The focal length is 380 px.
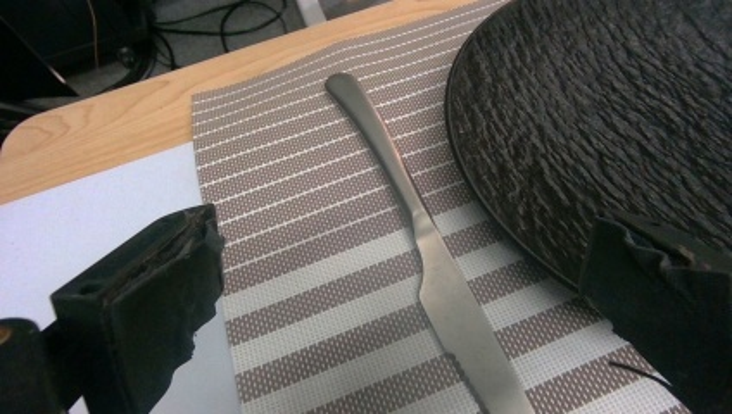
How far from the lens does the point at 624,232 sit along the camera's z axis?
0.076 m

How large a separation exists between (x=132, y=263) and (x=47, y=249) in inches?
6.73

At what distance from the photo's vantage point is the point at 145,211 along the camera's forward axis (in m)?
0.193

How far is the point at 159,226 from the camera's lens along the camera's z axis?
7.8 centimetres

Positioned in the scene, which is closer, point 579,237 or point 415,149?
point 579,237

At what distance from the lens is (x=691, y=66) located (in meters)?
0.191

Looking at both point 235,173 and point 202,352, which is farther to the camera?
point 235,173

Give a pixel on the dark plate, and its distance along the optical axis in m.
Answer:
[605, 111], 0.185 m

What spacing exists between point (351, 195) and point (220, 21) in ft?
4.732

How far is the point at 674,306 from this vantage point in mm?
67

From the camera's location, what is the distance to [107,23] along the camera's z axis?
1075 mm

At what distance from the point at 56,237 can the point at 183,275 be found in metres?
0.169

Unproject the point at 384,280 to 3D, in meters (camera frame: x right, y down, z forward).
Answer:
(0.008, 0.031, 0.163)

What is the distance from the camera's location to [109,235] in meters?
0.188

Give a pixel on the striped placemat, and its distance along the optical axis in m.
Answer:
(285, 214), 0.184 m

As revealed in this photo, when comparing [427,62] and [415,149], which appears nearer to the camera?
[415,149]

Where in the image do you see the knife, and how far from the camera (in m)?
(427, 259), 0.163 m

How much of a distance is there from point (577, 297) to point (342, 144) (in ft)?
0.432

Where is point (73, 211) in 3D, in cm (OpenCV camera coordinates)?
(-15.6, 0.2, 19.7)

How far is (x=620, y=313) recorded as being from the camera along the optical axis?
0.079 m
